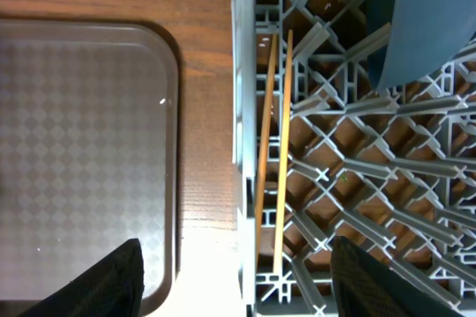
to reach the wooden chopstick at x=285, y=139 do the jaws go right? Yes or no?
Yes.
how far do the fingers have to go forward to get to the wooden chopstick at x=285, y=139
Answer in cm.
18.7
